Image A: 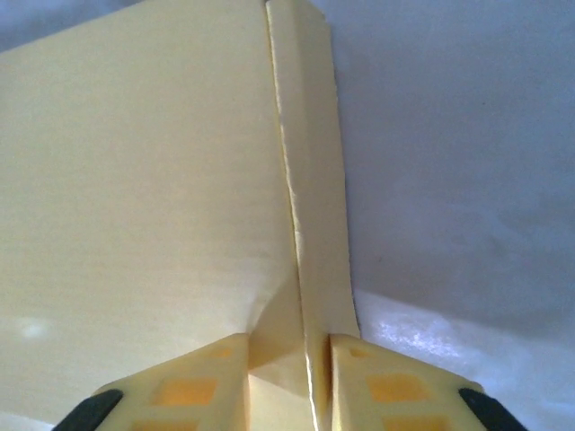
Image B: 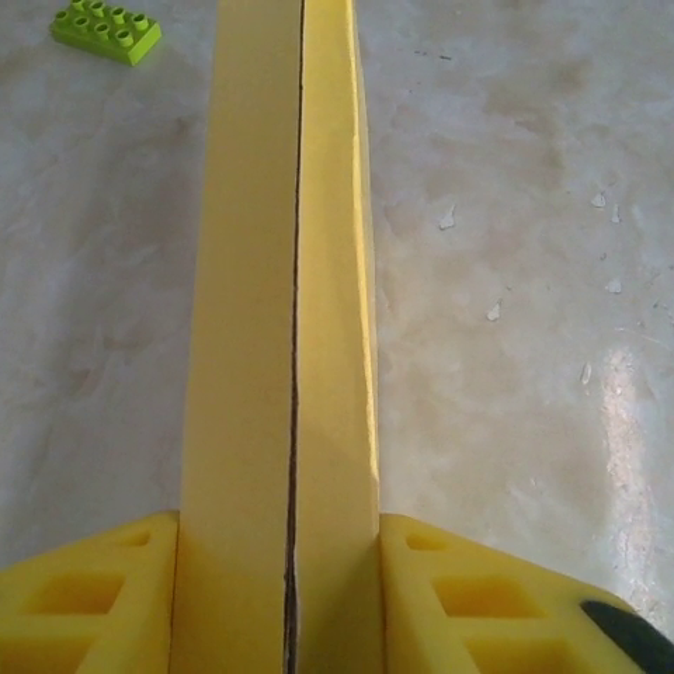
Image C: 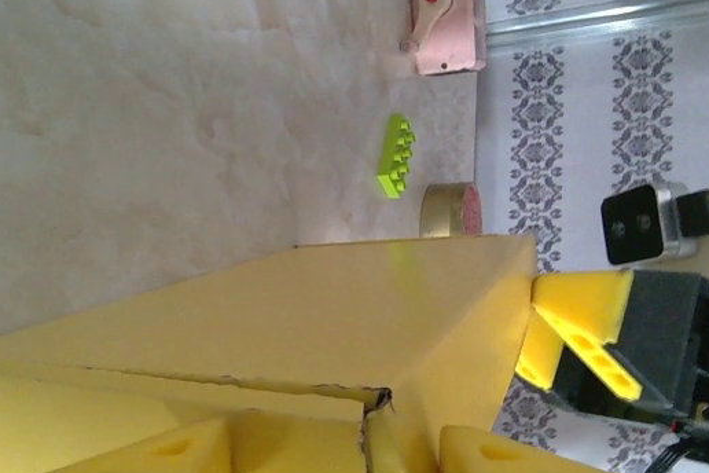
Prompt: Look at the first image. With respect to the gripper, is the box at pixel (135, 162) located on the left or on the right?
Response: left

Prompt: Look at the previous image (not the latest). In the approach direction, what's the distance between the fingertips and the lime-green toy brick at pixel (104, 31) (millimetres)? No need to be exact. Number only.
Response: 304

